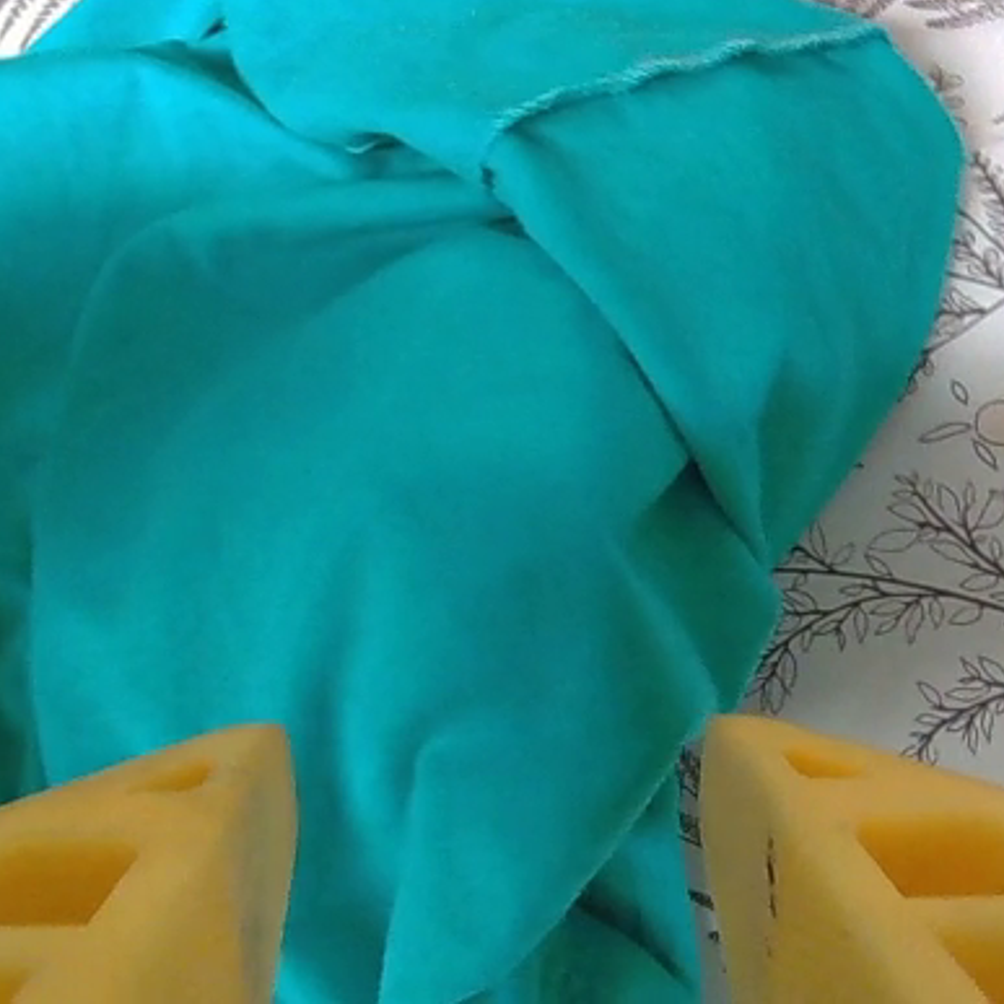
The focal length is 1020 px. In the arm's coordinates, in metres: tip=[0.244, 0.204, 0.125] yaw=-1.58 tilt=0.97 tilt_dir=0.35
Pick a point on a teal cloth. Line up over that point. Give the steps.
Teal cloth: pixel (185, 302)
Where the gripper would land: (776, 804)
Gap right in the image: about -0.095 m
Gap up in the image: about 0.099 m
Image right, in the arm's axes = (cos(yaw), sin(yaw)) = (cos(-1.58), sin(-1.58)) = (-0.009, -1.000)
Image up, in the arm's axes = (-sin(yaw), cos(yaw)) = (1.000, -0.009)
Move = gap right * image right + gap up * image up = -0.095 * (-0.009, -1.000) + 0.099 * (1.000, -0.009) = (0.100, 0.094) m
Target = tip + move = (0.244, 0.204) + (0.100, 0.094) = (0.344, 0.298) m
Distance to move = sqrt(0.100^2 + 0.094^2) = 0.137 m
Lined up before moving (within 0.02 m)? 0.137 >= 0.02, so no
